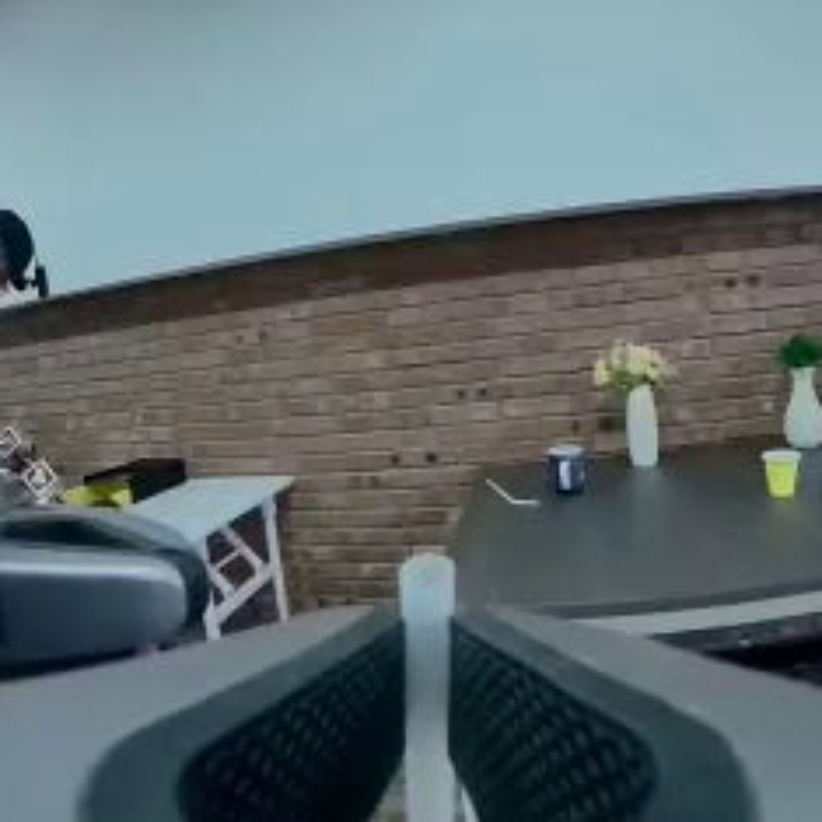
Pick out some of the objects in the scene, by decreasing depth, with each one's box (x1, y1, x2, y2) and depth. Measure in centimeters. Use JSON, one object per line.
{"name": "white table", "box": [133, 476, 294, 640], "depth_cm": 134.3}
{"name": "white vase", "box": [626, 385, 661, 469], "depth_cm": 127.6}
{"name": "dark blue mug", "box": [549, 444, 584, 493], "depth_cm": 113.3}

